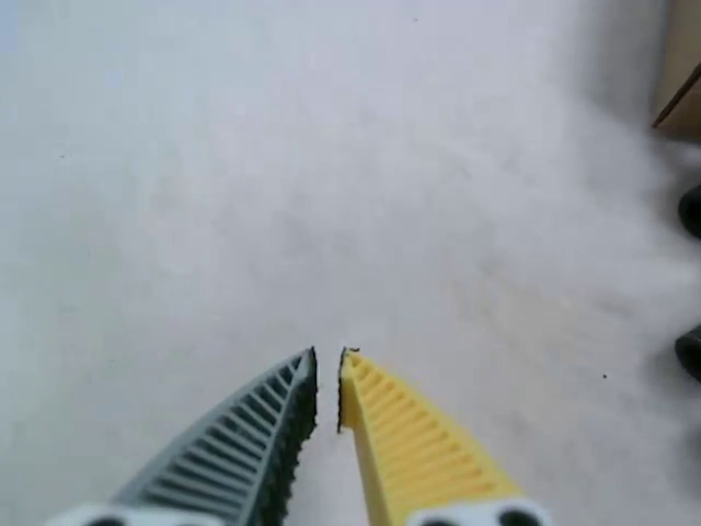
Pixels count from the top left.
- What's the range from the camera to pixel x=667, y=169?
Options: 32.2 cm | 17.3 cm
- 17.3 cm
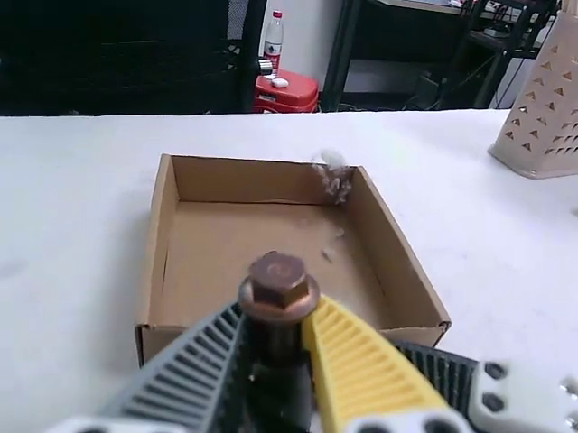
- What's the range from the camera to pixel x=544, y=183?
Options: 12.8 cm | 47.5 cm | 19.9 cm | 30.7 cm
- 47.5 cm
